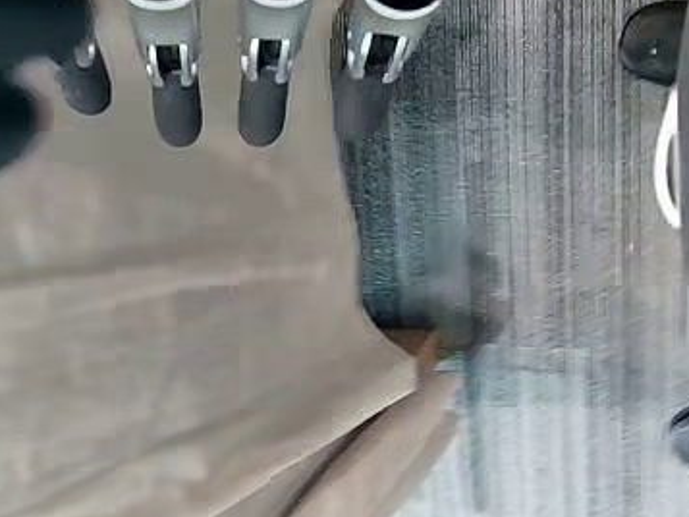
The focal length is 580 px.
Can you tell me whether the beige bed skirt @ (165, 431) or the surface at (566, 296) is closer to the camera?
The beige bed skirt @ (165, 431)
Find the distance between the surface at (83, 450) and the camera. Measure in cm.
21.5 cm
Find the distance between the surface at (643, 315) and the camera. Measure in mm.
618 mm
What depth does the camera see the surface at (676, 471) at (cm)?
64.2 cm
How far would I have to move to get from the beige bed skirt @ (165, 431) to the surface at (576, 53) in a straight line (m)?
0.511 m
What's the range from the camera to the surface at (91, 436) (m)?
0.217 m
